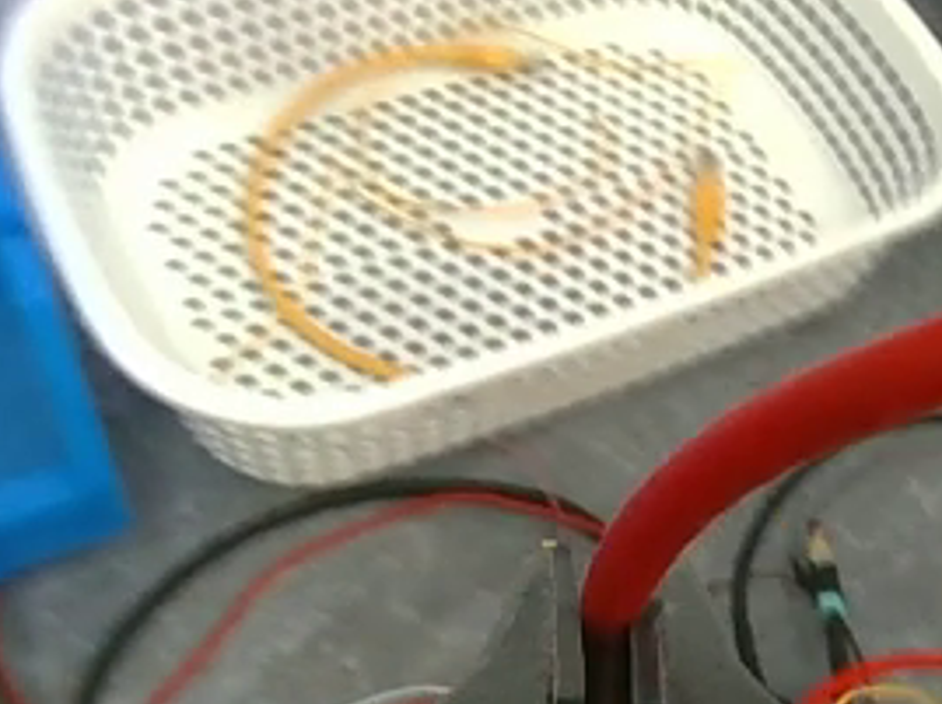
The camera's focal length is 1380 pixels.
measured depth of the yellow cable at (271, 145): 58.9 centimetres.
